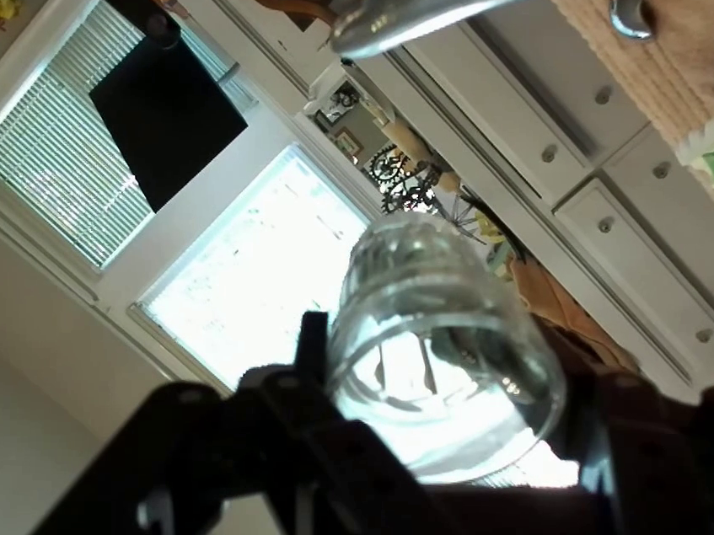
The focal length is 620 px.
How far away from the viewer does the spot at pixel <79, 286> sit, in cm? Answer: 229.7 centimetres
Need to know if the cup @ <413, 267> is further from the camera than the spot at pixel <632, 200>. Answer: No
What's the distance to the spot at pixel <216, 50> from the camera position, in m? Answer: 1.894 metres
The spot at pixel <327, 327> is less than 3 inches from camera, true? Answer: No
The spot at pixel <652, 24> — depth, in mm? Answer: 414 millimetres
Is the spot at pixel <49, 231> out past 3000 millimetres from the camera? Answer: No
